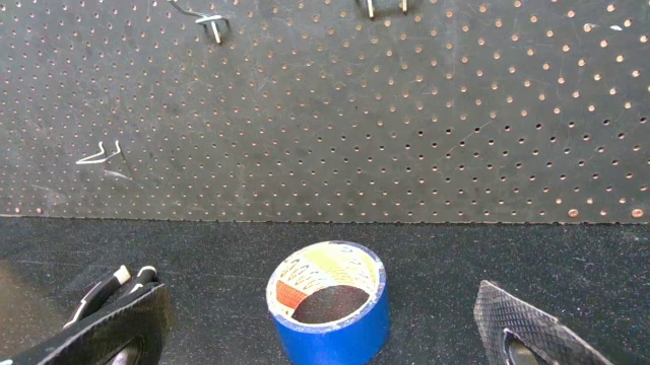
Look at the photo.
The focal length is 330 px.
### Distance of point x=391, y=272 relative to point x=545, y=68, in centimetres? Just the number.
22

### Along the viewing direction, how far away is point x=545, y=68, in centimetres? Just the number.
28

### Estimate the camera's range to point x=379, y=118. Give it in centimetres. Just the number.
33

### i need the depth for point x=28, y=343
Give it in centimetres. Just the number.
31

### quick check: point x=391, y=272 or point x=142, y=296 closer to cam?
point x=142, y=296

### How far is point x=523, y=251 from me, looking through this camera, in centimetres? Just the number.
31

